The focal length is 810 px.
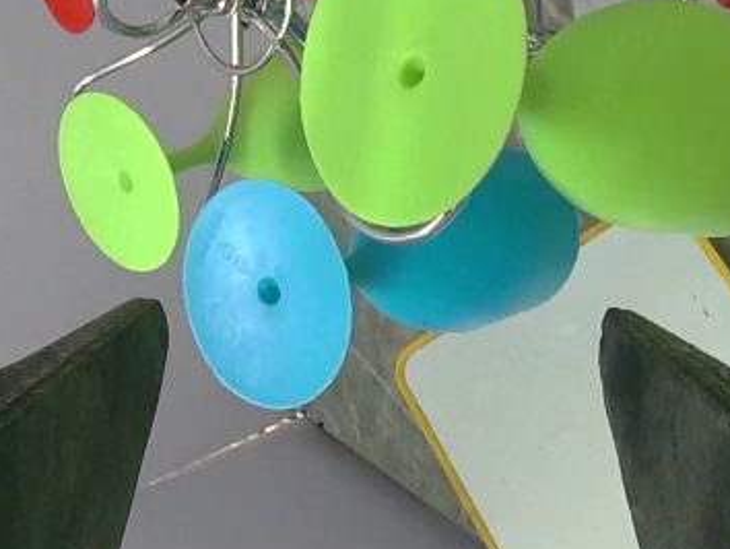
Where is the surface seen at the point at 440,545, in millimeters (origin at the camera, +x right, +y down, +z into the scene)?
(70, 248, 756)

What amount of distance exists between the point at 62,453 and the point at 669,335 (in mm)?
89

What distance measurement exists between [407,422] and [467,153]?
602mm

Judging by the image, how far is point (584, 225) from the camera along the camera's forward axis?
1.661 ft

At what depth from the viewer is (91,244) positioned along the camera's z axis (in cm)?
69.5

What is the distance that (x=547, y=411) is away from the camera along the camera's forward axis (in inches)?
19.63

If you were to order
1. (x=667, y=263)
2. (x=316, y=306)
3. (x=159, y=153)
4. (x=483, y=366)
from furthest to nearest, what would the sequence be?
(x=483, y=366) > (x=667, y=263) > (x=159, y=153) > (x=316, y=306)

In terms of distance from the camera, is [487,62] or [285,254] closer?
[487,62]

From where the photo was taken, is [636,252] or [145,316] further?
[636,252]

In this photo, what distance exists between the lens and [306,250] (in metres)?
0.252

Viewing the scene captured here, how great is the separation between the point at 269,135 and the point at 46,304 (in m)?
0.448

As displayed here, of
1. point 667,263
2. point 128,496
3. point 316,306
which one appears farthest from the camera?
point 667,263

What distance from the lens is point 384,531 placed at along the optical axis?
77.2 centimetres

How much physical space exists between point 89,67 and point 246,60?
396 mm

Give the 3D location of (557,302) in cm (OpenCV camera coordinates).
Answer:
(12.0, 1.7, 50.0)

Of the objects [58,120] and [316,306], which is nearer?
[316,306]

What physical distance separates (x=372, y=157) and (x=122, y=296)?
0.580 m

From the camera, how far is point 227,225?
0.881 ft

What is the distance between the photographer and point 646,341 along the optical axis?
12.3cm

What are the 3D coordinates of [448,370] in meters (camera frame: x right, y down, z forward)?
(0.054, 0.061, 0.522)

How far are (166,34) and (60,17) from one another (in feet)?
0.338

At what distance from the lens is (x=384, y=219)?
0.196 metres

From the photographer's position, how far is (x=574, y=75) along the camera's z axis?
0.212 meters
